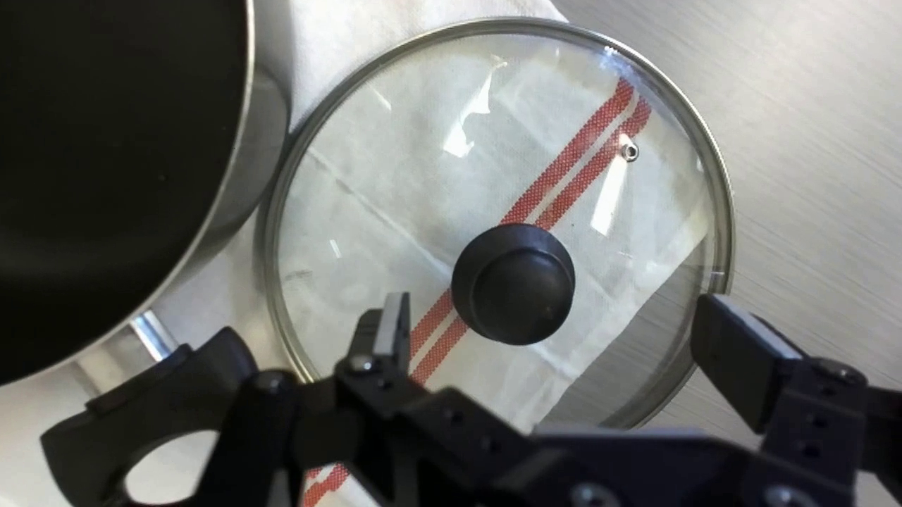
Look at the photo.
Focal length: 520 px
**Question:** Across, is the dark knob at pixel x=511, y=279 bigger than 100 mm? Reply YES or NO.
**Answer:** NO

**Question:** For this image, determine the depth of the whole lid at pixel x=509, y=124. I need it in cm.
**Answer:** 26.4 cm

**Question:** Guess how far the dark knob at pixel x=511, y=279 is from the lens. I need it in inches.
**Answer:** 8.7 in

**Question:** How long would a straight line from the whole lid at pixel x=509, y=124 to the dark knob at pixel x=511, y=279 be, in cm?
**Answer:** 8.8 cm

